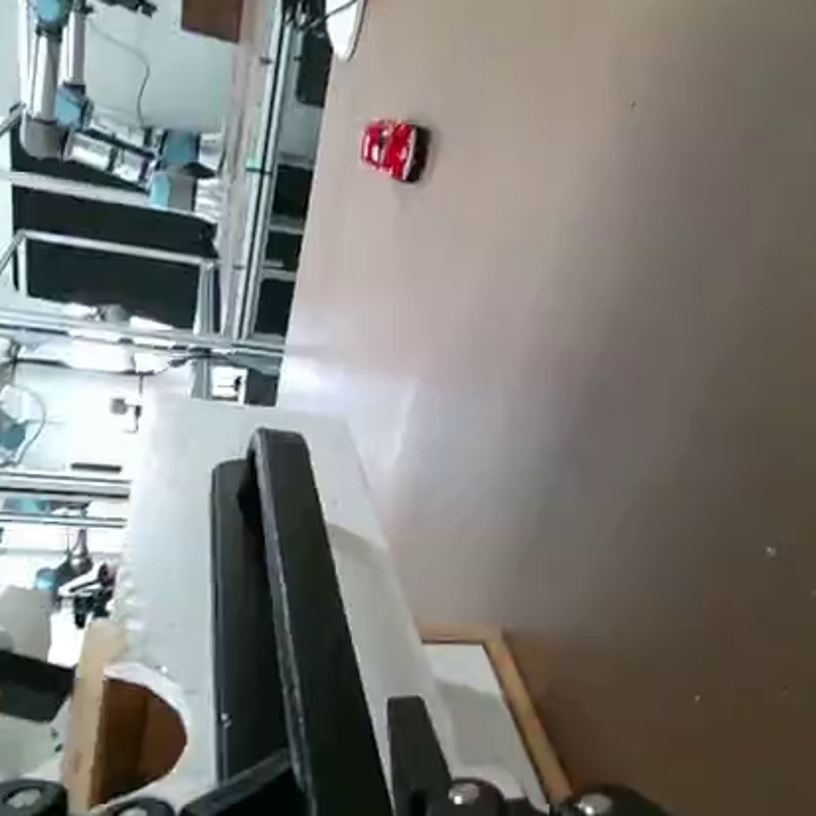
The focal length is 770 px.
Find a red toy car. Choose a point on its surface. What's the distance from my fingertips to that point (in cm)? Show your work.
Where the fingertips would meet: pixel (383, 727), depth ≈ 15.6 cm
Red toy car: pixel (394, 145), depth ≈ 64.8 cm
Ahead = object depth - fingertip depth = 64.8 - 15.6 = 49.2 cm
Right of the fingertips ≈ -1.8 cm
Down from the fingertips ≈ -32.2 cm
Straight-line distance = sqrt(ahead^2 + right^2 + down^2) = sqrt(49.2^2 + (-1.8)^2 + (-32.2)^2) = 58.8 cm
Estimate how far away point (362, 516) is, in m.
0.253
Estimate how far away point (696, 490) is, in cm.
27.7
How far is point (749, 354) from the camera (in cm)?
25.7
